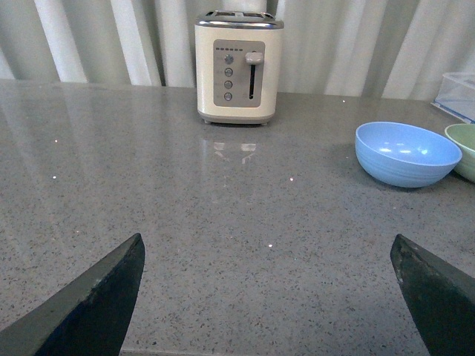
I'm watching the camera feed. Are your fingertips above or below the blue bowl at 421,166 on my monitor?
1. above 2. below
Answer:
2
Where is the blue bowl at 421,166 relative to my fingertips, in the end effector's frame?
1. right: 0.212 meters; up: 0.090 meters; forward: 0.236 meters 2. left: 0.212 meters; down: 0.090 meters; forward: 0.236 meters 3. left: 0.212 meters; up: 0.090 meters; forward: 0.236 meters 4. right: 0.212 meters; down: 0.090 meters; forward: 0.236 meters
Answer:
4
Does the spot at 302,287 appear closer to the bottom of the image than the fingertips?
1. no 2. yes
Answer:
2
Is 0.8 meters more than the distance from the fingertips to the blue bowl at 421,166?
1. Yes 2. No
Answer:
1
